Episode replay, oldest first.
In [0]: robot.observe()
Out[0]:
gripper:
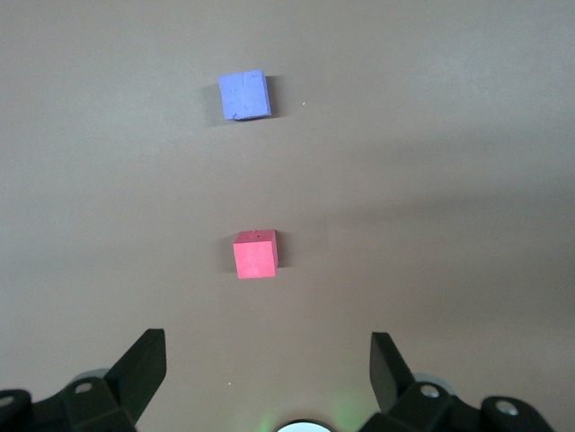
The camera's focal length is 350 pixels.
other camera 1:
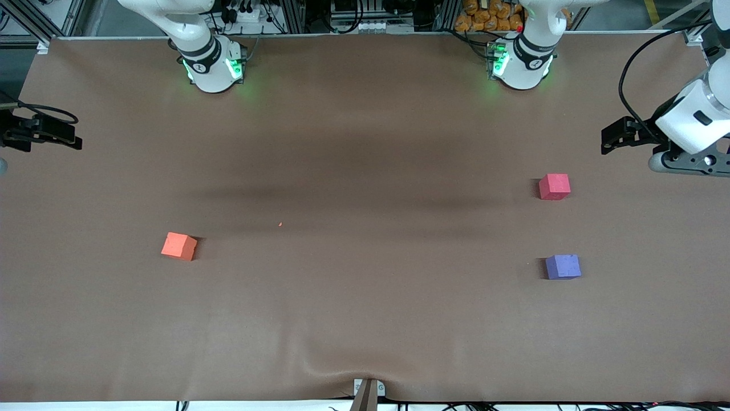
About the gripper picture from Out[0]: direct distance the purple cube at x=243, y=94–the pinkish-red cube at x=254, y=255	235 mm.
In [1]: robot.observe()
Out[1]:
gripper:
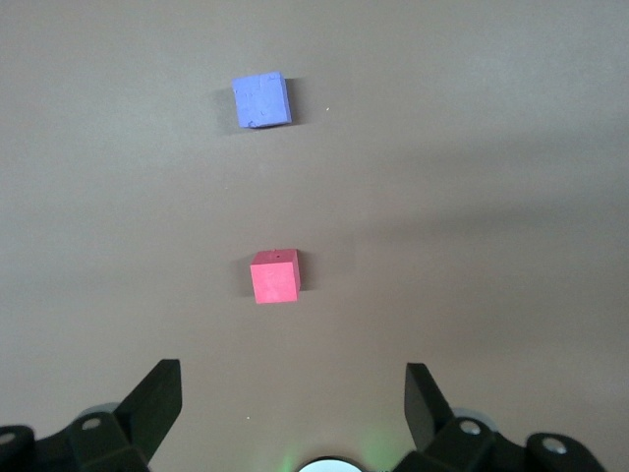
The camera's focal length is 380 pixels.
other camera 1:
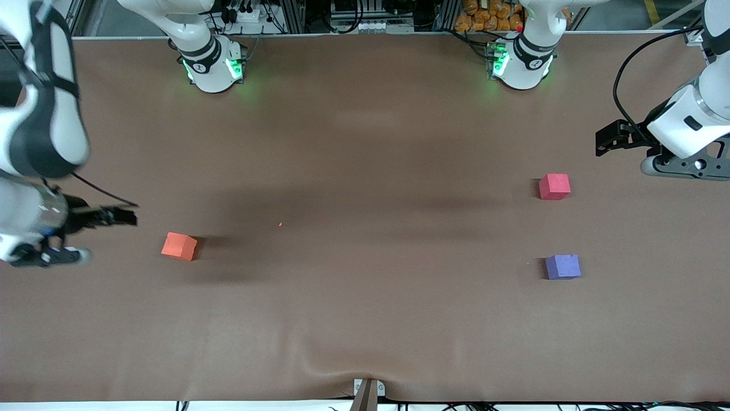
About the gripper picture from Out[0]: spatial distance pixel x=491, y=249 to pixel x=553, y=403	347 mm.
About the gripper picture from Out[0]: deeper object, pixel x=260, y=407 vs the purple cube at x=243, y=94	Pixel x=260, y=407.
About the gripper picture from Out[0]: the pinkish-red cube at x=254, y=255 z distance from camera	541 mm.
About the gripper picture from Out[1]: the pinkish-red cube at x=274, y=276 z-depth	534 mm.
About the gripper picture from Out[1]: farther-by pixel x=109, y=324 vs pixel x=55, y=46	113 mm.
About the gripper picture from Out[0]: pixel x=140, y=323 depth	643 mm.
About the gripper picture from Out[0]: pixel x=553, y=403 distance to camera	659 mm.
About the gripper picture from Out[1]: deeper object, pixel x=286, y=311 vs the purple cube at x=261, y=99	Pixel x=286, y=311.
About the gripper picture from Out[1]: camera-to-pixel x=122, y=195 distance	566 mm.
